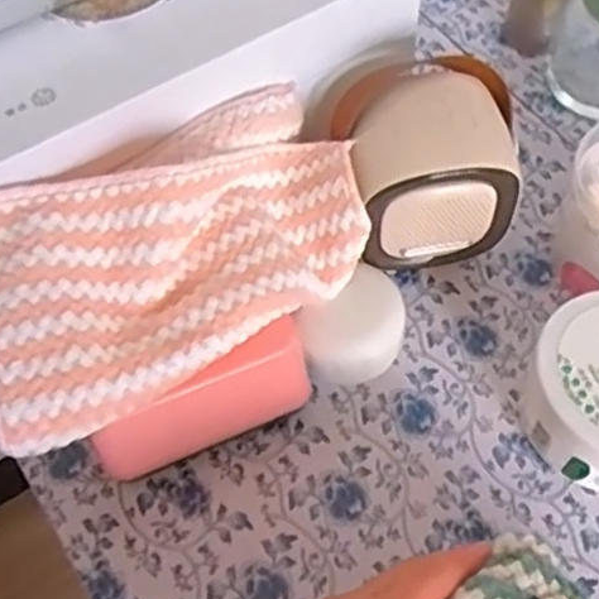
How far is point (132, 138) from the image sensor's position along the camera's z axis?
0.412 meters

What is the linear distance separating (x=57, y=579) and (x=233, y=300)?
739mm

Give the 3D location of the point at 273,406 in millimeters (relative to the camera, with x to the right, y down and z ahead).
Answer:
(-13, 56, 430)

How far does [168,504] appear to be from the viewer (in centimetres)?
43.2

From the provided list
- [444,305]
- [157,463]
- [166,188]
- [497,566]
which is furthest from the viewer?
[444,305]

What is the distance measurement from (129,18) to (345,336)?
0.658ft

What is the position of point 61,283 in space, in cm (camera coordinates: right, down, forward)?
(-10.7, -0.7, 37.4)

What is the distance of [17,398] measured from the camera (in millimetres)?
360

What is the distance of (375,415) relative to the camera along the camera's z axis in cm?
45.4

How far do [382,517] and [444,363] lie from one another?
97mm

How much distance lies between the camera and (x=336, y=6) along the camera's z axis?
1.405 feet

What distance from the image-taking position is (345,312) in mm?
446

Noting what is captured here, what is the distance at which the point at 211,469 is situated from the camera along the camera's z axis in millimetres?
441

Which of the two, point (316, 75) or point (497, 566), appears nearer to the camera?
point (497, 566)

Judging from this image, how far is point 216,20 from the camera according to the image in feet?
1.372

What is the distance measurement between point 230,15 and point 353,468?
24.4 cm

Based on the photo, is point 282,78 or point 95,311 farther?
point 282,78

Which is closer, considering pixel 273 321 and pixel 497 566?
pixel 497 566

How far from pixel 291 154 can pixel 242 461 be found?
6.65 inches

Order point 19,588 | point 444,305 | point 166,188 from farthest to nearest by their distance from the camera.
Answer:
point 19,588 → point 444,305 → point 166,188

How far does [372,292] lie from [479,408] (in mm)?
88

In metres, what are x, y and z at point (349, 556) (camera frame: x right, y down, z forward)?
(0.025, 0.129, 0.414)

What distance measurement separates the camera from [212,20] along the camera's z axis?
41.9 centimetres
